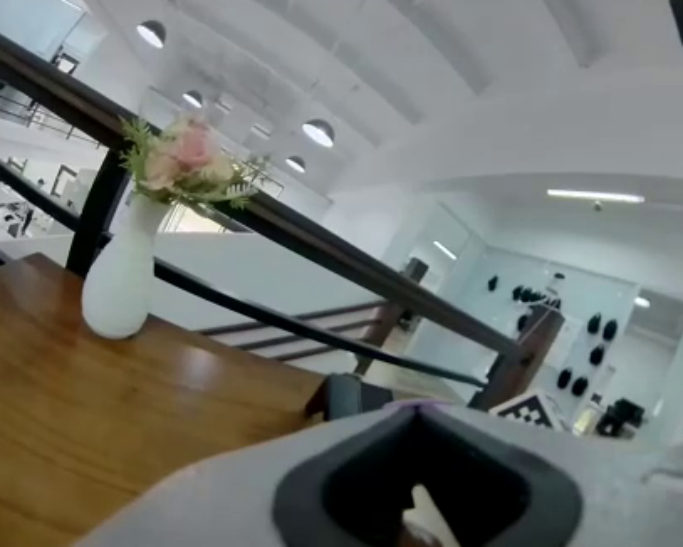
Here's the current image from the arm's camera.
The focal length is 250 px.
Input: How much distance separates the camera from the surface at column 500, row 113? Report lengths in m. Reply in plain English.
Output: From the look of it, the surface at column 500, row 113 is 2.25 m from the camera.
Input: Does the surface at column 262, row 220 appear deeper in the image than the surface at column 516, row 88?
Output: No
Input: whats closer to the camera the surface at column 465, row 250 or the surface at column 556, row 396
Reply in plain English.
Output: Measured from the camera, the closer of the surface at column 465, row 250 and the surface at column 556, row 396 is the surface at column 556, row 396.
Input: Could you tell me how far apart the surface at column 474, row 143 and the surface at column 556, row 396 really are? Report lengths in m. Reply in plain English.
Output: Straight-line distance, the surface at column 474, row 143 to the surface at column 556, row 396: 3.54 m.
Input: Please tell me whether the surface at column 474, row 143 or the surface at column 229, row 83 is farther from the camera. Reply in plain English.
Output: Comparing the surface at column 229, row 83 and the surface at column 474, row 143, the more distant object is the surface at column 229, row 83.
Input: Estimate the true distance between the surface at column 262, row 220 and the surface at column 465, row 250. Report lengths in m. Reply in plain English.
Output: In the real scene, the surface at column 262, row 220 and the surface at column 465, row 250 are separated by 4.51 m, point to point.
